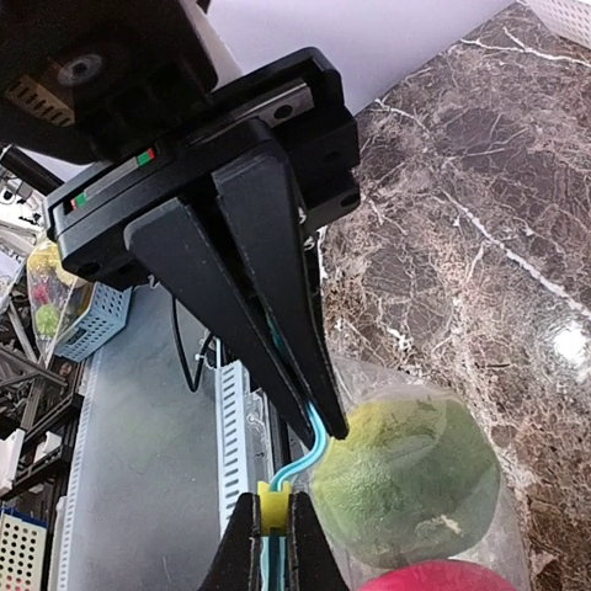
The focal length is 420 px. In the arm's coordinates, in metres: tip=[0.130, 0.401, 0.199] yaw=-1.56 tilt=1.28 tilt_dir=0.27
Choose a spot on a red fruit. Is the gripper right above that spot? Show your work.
Red fruit: pixel (436, 575)
Going straight down, the gripper lands at: (387, 534)
Error right in the picture ≈ 0.013 m
Error up in the picture ≈ -0.018 m
Picture right, in the arm's axes = (cos(yaw), sin(yaw)) = (cos(-1.56), sin(-1.56)) = (0.011, -1.000)
Picture up, in the arm's axes = (-sin(yaw), cos(yaw)) = (1.000, 0.011)
Move = error right × picture right + error up × picture up = 0.013 × (0.011, -1.000) + (-0.018) × (1.000, 0.011) = (-0.018, -0.013) m
Goal = tip + move = (0.130, 0.401) + (-0.018, -0.013) = (0.112, 0.388) m
Distance to move = √((-0.018)² + (-0.013)²) = 0.022 m
Lined up (within 0.02 m)? 0.022 ≥ 0.02, so no
